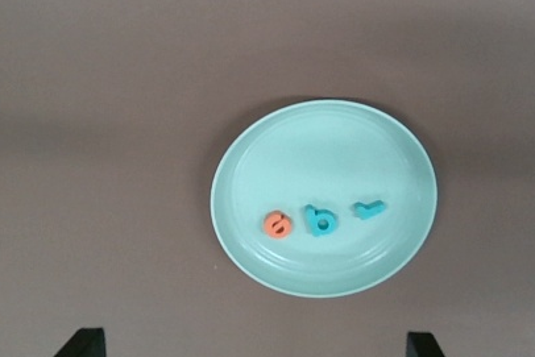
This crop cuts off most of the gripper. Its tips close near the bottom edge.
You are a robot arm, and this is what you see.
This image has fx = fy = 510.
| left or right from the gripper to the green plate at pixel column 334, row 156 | right |
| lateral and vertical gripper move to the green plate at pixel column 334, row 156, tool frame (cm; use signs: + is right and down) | 4.8, -2.7 |
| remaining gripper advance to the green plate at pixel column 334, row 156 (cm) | 29.1 |
